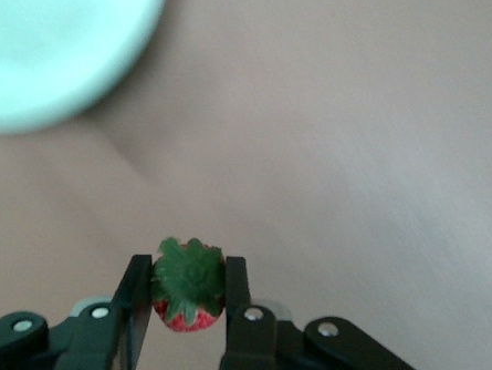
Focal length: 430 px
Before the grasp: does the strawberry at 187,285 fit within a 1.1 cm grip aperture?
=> No.
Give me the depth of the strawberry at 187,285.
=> That's 140 mm.
